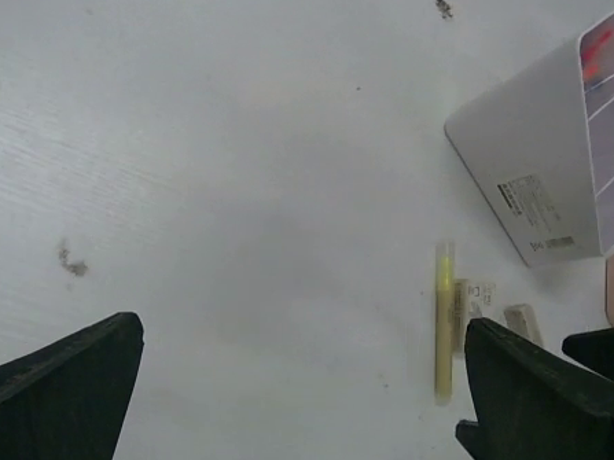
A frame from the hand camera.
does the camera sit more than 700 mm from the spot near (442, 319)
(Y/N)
N
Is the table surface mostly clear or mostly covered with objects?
The table surface is mostly clear.
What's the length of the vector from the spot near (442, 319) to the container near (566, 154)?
141 mm
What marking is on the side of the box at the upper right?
It has a printed label with dark text and barcode-like markings.
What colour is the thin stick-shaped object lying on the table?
Yellow
